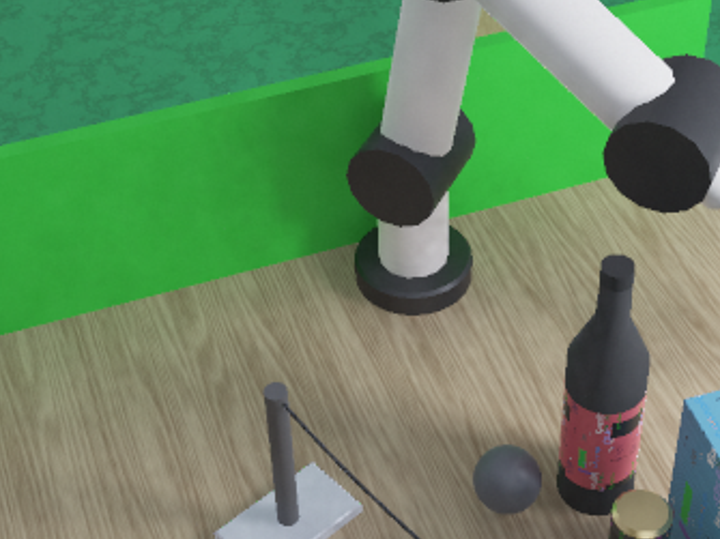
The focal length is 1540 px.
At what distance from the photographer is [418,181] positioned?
5.158ft

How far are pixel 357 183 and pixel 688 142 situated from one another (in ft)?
1.355

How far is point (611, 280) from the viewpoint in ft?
4.325

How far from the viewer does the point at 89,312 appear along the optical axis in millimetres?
1731

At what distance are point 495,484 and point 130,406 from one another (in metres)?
0.406

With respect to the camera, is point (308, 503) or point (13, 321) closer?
point (308, 503)

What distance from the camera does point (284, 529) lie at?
1.491 metres

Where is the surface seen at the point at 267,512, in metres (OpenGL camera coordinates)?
(-0.089, -0.234, -1.506)

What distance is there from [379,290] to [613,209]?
32.4 cm

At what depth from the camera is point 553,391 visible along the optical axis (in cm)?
162.3

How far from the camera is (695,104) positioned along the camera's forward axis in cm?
134.5

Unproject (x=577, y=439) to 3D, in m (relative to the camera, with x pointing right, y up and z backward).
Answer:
(0.203, -0.158, -1.443)

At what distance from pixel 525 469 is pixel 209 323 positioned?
423mm

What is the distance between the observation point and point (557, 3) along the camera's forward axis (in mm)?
1362

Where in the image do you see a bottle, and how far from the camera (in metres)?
[602,398], 1.388 metres

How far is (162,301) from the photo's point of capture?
5.707ft
